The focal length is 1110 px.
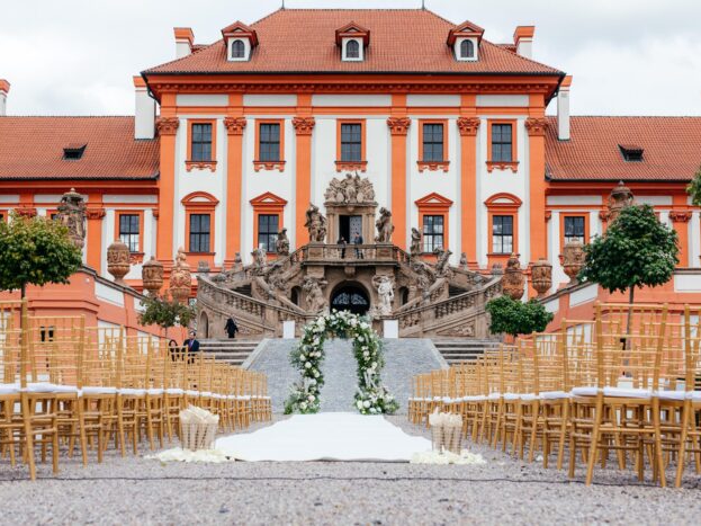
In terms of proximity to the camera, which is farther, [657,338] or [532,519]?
[657,338]

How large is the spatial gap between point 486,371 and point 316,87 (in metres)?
31.3

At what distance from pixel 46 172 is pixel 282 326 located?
16332 mm

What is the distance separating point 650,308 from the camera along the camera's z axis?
750 cm

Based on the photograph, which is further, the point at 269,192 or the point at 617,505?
the point at 269,192

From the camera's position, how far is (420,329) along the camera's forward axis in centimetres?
3166

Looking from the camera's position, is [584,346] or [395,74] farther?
[395,74]

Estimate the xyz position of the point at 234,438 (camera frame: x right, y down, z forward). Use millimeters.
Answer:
(-1169, 1770, 11230)

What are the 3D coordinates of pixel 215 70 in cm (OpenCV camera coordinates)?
(-505, -720, 4164)

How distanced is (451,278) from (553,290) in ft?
25.1

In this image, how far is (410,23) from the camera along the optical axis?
45779 mm

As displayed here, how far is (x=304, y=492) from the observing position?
6396 mm

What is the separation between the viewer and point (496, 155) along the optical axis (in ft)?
138

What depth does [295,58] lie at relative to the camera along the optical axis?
140ft

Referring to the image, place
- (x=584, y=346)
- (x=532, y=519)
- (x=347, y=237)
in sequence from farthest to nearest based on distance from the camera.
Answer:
(x=347, y=237) > (x=584, y=346) > (x=532, y=519)

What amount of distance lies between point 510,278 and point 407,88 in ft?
40.5

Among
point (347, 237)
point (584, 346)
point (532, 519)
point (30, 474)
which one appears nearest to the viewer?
point (532, 519)

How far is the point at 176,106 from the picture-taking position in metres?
42.0

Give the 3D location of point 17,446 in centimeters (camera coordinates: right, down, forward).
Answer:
(-330, 181, 1100)

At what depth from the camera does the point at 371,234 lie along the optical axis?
39.8 metres

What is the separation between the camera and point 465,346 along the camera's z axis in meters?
29.1

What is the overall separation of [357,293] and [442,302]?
7598mm

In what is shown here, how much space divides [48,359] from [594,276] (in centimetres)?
1632
